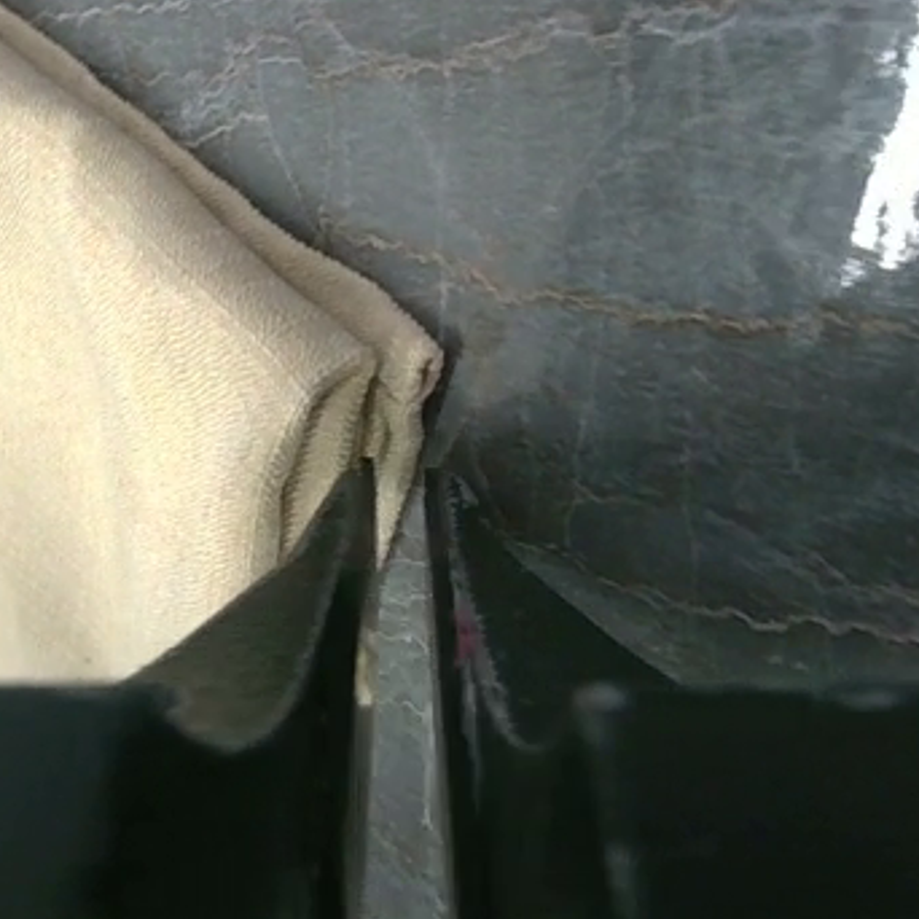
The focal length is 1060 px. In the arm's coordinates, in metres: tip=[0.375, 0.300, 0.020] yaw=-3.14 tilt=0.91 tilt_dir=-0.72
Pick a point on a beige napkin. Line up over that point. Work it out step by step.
Beige napkin: pixel (95, 388)
Going straight down, the gripper lands at: (419, 488)
Error right in the image ≈ -0.081 m
Error up in the image ≈ -0.004 m
Image right, in the arm's axes = (cos(yaw), sin(yaw)) = (cos(-3.14), sin(-3.14)) = (-1.000, -0.002)
Image up, in the arm's axes = (-sin(yaw), cos(yaw)) = (0.002, -1.000)
Move = error right × image right + error up × image up = -0.081 × (-1.000, -0.002) + (-0.004) × (0.002, -1.000) = (0.081, 0.004) m
New position = tip + move = (0.375, 0.300) + (0.081, 0.004) = (0.456, 0.304) m
Length of the move = √(0.081² + 0.004²) = 0.081 m
Lined up before the move (within 0.02 m)? 0.081 ≥ 0.02, so no
